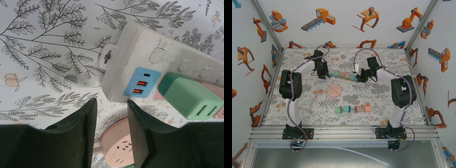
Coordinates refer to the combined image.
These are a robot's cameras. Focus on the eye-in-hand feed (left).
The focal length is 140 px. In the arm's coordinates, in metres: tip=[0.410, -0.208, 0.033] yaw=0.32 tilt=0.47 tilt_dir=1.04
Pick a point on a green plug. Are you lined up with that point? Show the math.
Green plug: pixel (191, 97)
Where the gripper would land: (105, 89)
Gap right in the picture ≈ 0.051 m
Gap up in the picture ≈ 0.026 m, after correcting for the viewing angle (in raw pixels, the point is below the landing spot)
Picture right, in the arm's axes = (cos(yaw), sin(yaw)) = (cos(0.32), sin(0.32)) = (0.949, 0.315)
Picture up, in the arm's axes = (-sin(yaw), cos(yaw)) = (-0.315, 0.949)
Move = gap right · picture right + gap up · picture up = 0.051 · (0.949, 0.315) + 0.026 · (-0.315, 0.949) = (0.040, 0.041) m
New position = tip + move = (0.410, -0.208) + (0.040, 0.041) = (0.450, -0.167) m
Distance to move = √(0.040² + 0.041²) = 0.057 m
Lined up (within 0.02 m)? 0.057 ≥ 0.02, so no
